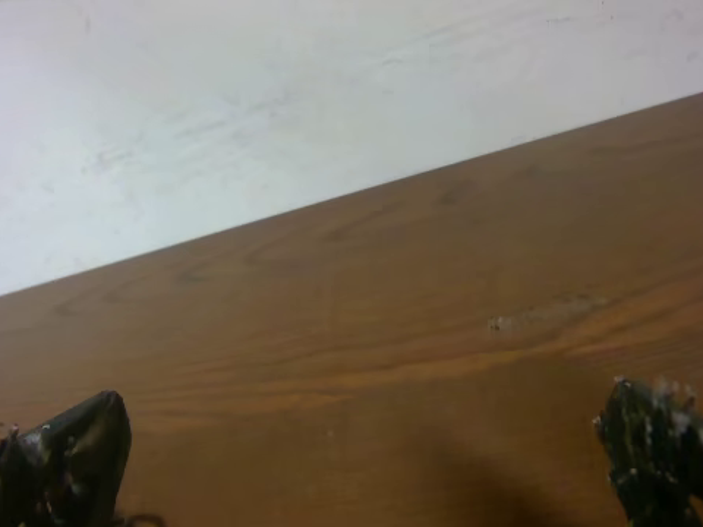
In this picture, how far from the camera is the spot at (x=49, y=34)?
I'd estimate 21.9 in.
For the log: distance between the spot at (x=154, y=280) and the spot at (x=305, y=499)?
It's about 16.5 in.
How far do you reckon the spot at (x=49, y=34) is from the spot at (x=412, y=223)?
My estimate is 18.9 in.
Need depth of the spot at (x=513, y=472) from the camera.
It's 9.9 in away.
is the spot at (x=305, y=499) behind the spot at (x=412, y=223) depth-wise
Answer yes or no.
No
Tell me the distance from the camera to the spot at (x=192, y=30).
It's 21.3 in away.
